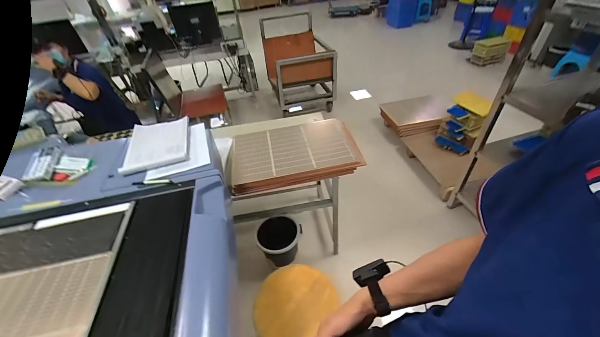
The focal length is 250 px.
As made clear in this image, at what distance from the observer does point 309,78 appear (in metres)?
2.67

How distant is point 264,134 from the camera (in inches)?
48.96

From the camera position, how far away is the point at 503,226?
281mm

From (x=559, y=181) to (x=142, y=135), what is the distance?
3.541 ft

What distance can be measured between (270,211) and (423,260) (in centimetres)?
87.5

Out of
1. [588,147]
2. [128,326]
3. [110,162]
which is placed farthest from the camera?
[110,162]

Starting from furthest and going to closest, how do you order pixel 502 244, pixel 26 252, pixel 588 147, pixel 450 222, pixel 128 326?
pixel 450 222
pixel 26 252
pixel 128 326
pixel 502 244
pixel 588 147

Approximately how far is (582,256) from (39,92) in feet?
8.08

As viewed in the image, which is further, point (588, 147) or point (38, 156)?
point (38, 156)

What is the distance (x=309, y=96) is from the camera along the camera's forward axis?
9.390 feet

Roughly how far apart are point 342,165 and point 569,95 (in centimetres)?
127.8

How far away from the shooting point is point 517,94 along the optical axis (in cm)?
125.5

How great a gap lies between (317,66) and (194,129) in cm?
184.0

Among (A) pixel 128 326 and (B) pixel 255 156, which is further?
(B) pixel 255 156

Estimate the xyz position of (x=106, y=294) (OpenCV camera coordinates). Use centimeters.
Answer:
(-43.0, 27.9, 56.6)

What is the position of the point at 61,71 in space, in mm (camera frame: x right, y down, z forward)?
(-1309, -533, 1400)

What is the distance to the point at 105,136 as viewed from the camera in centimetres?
157.3

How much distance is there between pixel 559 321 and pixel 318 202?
107.6 cm

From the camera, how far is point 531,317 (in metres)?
0.20

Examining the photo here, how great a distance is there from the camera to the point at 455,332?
11.19 inches

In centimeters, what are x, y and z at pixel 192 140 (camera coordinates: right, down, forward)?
(-39.7, -10.2, 94.0)

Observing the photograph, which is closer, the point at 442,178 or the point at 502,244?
the point at 502,244

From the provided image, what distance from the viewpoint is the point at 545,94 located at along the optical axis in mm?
1279
